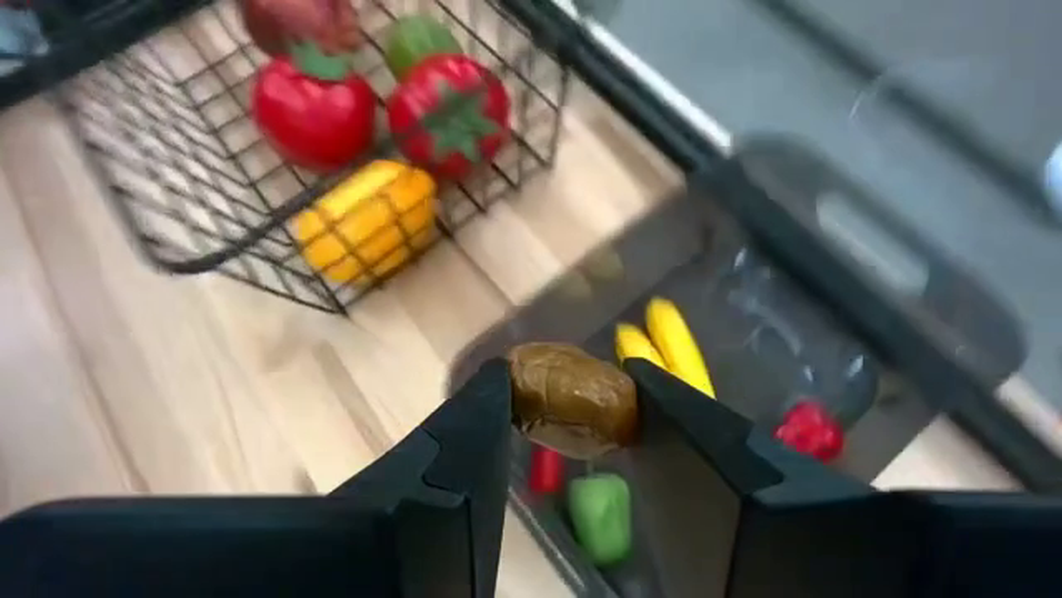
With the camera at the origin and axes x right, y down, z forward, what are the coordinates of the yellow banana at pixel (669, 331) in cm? (7.1, 1.8, 27.4)
